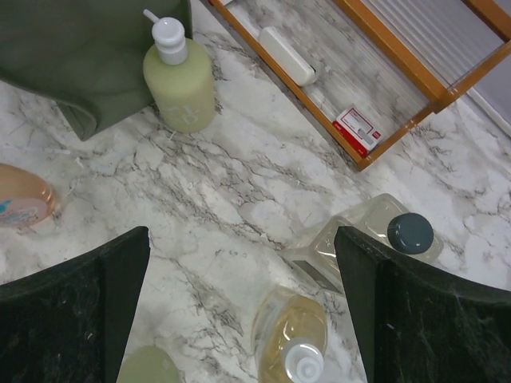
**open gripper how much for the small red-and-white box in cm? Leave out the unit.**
4.5

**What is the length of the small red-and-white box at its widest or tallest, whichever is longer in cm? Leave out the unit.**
6.8

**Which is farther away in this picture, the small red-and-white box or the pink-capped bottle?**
small red-and-white box

